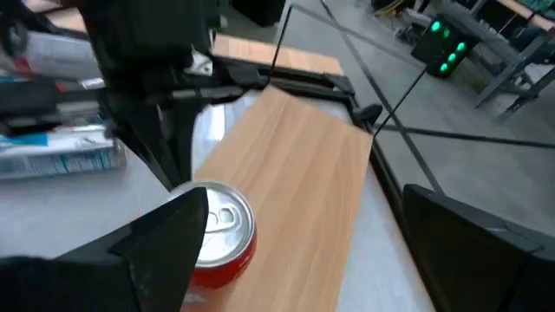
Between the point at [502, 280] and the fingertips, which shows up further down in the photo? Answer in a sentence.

The point at [502, 280] is further down in the photo.

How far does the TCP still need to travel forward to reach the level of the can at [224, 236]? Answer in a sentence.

The remaining forward travel before the fingers are even with the can at [224, 236] is 42 mm.

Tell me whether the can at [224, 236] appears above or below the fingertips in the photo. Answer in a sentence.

The can at [224, 236] appears below the fingertips in the photo.

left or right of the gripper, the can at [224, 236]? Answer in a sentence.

To center on the can at [224, 236], the arm must translate left.

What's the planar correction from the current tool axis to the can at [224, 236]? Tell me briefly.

It's 41 mm to the left and 46 mm down.

